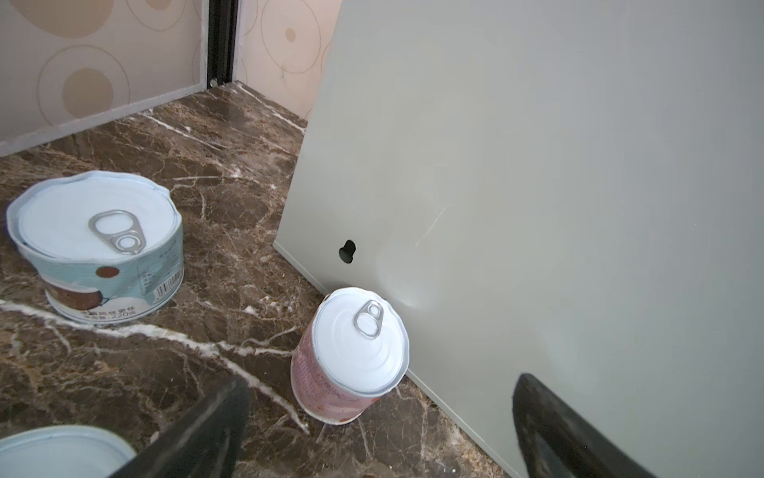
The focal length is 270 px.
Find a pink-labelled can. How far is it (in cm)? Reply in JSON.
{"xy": [351, 352], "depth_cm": 18.0}
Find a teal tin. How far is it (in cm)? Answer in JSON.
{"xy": [94, 226], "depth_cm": 15.6}
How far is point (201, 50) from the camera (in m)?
0.451
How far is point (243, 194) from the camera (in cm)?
30.7
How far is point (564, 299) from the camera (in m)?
0.155
